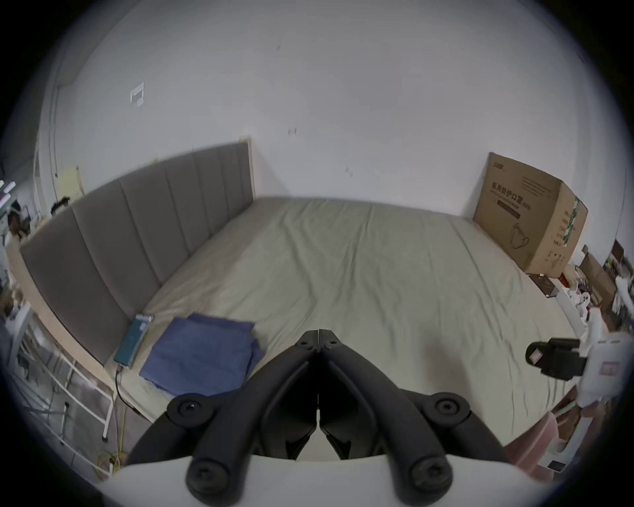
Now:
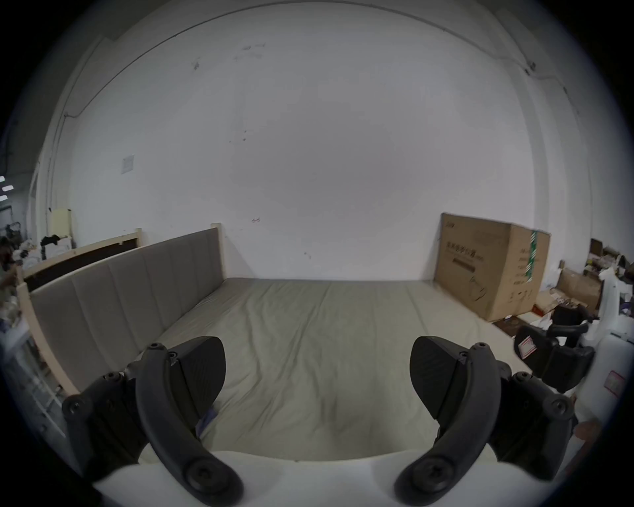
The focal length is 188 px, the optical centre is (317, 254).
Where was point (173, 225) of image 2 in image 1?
[194, 147]
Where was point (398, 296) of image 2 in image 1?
[443, 227]
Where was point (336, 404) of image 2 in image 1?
[405, 333]
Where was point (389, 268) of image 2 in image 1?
[433, 198]
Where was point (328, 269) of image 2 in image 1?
[370, 190]
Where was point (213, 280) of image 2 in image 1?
[243, 198]
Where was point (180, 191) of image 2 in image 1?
[200, 110]
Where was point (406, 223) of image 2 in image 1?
[455, 154]
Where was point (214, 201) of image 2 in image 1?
[242, 115]
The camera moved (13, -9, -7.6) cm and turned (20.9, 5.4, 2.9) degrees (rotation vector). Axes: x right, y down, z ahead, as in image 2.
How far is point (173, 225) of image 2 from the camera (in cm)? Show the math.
In image 1: (194, 147)
Lens distortion: too large to triangulate
Depth by eye ≈ 115.7 cm
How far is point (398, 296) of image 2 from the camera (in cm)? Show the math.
In image 1: (443, 227)
Lens distortion: too large to triangulate
Depth by eye ≈ 98.1 cm
